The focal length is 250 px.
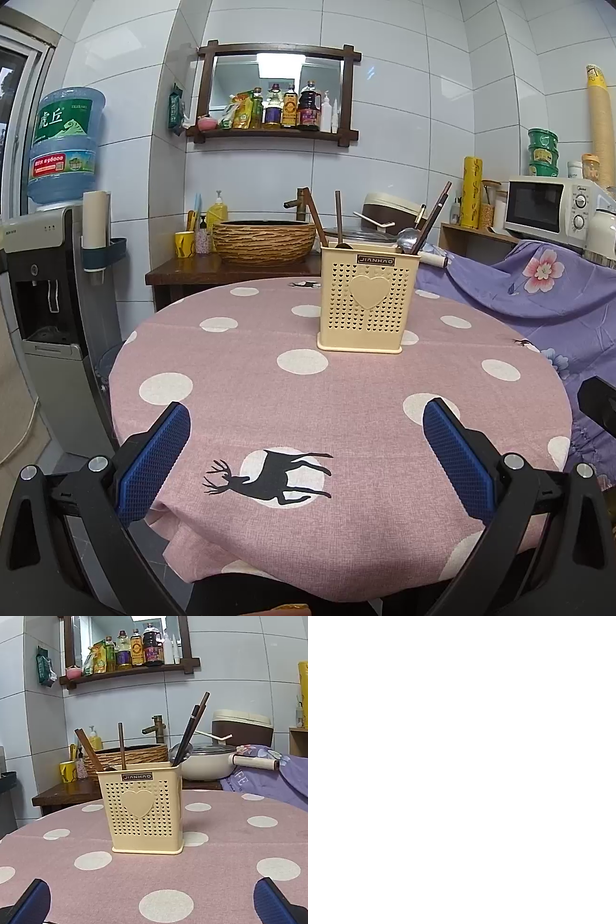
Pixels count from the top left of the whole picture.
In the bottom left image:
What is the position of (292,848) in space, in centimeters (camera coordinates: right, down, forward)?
(25.0, 13.2, 39.0)

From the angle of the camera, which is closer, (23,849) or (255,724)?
(23,849)

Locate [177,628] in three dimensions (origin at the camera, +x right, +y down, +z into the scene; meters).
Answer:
(0.134, -0.824, 1.296)

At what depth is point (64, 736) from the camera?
138.8 centimetres

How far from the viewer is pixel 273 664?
1.260 meters

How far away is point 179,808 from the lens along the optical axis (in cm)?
42.5

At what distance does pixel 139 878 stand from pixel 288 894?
0.729 feet

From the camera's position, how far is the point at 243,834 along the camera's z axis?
47.7cm

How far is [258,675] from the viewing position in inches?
50.40

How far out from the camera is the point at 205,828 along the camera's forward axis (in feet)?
1.729

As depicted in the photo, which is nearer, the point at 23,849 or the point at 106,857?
the point at 106,857

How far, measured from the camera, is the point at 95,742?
135.1 cm

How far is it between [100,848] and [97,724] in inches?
41.09

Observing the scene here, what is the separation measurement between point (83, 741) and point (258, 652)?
1.262 m

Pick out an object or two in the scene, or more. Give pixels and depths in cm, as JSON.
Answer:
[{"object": "cream utensil holder", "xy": [145, 810], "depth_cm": 42.4}]

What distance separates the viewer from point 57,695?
133.0 centimetres

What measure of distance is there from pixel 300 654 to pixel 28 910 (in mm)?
1661

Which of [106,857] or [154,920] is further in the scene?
[106,857]
